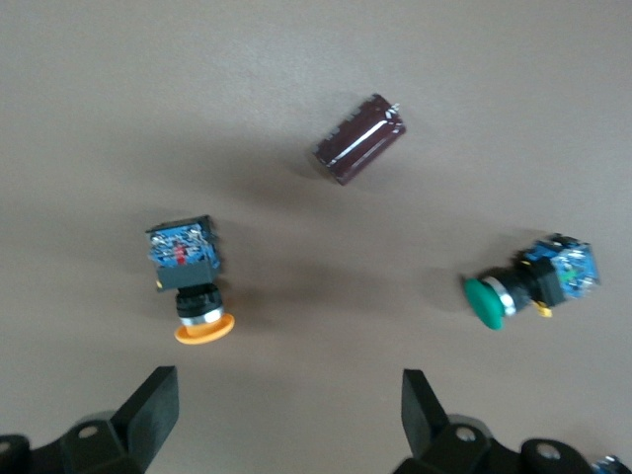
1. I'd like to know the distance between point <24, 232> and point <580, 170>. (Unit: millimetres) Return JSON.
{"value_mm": 376}
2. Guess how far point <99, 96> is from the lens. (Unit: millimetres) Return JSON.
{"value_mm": 232}
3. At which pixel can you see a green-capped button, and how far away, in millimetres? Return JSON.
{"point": [523, 287], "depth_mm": 252}
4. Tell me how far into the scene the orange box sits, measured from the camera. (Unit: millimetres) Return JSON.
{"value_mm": null}
